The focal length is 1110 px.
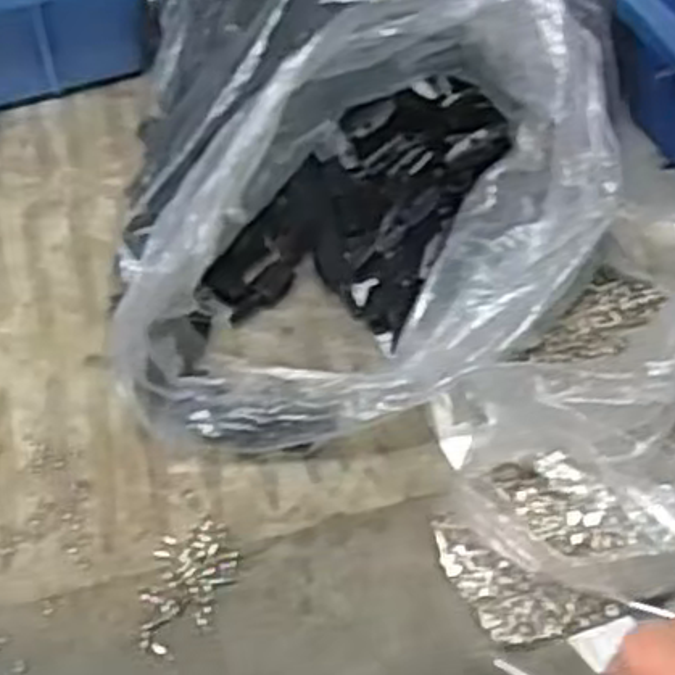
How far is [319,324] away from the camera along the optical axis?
483mm

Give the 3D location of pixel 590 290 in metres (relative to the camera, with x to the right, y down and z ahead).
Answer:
(0.112, -0.021, 0.490)

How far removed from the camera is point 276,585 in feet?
1.298

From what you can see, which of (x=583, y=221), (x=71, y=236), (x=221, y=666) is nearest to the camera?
(x=221, y=666)

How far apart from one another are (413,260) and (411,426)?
0.083 metres

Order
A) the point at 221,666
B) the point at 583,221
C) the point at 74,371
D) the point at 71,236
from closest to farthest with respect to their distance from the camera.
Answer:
the point at 221,666 < the point at 583,221 < the point at 74,371 < the point at 71,236

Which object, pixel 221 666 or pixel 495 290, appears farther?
pixel 495 290

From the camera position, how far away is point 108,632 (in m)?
0.386

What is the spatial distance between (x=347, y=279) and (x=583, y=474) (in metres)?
0.143

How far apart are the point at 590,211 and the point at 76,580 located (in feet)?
0.759

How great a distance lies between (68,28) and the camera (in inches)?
21.87

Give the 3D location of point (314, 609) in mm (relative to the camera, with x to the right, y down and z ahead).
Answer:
(-8, 96, 389)

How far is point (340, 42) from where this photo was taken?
15.69 inches

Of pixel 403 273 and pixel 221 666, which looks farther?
pixel 403 273

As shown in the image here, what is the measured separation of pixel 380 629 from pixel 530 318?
0.126m

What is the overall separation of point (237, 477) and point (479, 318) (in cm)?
11.2

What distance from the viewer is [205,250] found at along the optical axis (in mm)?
392

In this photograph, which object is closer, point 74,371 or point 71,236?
point 74,371

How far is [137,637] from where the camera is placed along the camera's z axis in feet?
1.256

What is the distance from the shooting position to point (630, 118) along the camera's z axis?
56.4 centimetres

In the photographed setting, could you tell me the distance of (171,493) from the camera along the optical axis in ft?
1.400

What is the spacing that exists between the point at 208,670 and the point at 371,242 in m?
0.211

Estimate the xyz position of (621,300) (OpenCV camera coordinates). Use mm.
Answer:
(125, -16, 485)
